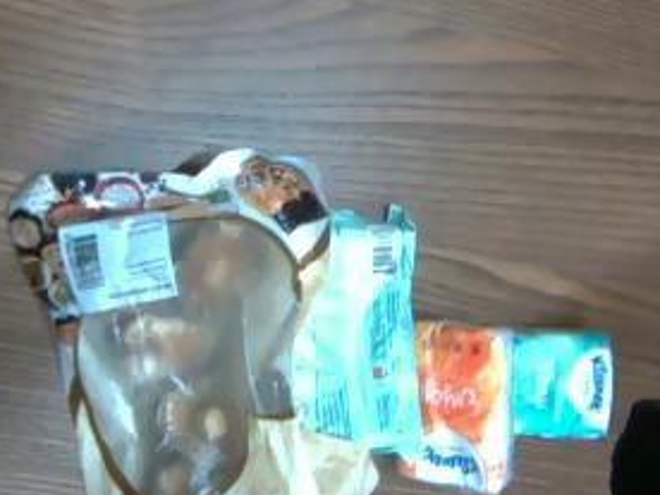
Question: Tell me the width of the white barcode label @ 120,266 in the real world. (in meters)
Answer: That'd be about 0.048m.

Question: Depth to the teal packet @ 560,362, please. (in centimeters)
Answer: Depth: 40.0cm.

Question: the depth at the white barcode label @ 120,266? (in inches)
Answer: 13.3in from the camera.

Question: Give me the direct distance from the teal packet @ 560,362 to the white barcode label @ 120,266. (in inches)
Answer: About 9.2in, straight-line.

